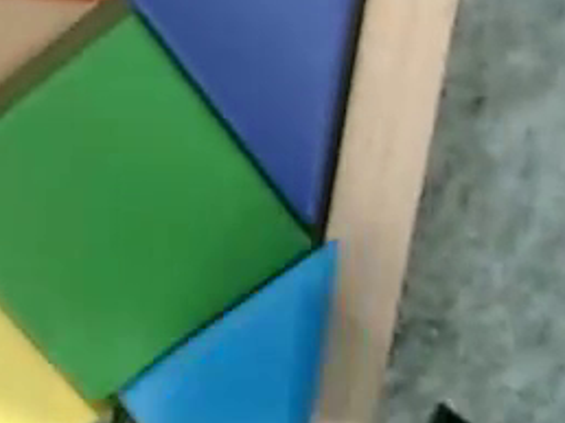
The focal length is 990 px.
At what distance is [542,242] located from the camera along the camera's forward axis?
14.6 centimetres

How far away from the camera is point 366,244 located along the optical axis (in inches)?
5.41

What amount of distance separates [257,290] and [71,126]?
34 millimetres

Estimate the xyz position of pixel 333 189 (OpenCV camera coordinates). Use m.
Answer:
(0.007, -0.003, 0.135)

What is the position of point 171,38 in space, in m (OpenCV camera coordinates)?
(-0.014, -0.022, 0.128)

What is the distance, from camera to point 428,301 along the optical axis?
0.487 feet

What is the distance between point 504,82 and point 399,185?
2.1cm

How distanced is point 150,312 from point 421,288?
0.134 feet

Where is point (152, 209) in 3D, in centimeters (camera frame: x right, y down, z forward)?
(-1.8, 0.0, 13.4)

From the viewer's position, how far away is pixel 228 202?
13.4 centimetres

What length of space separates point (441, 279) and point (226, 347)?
0.034m

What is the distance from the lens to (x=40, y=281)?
13.6 centimetres

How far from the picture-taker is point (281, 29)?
129mm

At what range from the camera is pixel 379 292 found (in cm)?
13.9

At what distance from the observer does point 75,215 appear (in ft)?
0.438

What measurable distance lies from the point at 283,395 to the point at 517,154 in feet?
0.158

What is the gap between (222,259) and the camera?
0.447ft

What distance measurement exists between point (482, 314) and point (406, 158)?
0.099 feet
